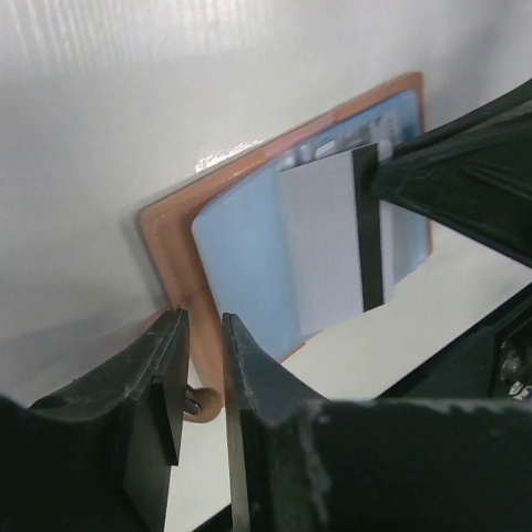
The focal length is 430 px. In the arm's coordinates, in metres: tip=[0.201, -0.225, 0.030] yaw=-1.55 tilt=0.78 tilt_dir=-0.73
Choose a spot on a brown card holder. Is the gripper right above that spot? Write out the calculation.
Brown card holder: pixel (165, 221)
Going straight down, the gripper lands at: (169, 293)
Offset right in the picture ~ 0.000 m
Offset up in the picture ~ 0.029 m
Picture right, in the arm's axes = (cos(yaw), sin(yaw)) = (cos(-1.55), sin(-1.55)) = (0.021, -1.000)
Picture up, in the arm's axes = (-sin(yaw), cos(yaw)) = (1.000, 0.021)
Move = offset right * picture right + offset up * picture up = 0.000 * (0.021, -1.000) + 0.029 * (1.000, 0.021) = (0.029, 0.001) m
Goal = tip + move = (0.201, -0.225) + (0.029, 0.001) = (0.230, -0.224) m
Distance to move = sqrt(0.029**2 + 0.001**2) = 0.029 m
Lined up (within 0.02 m)? 0.029 >= 0.02, so no
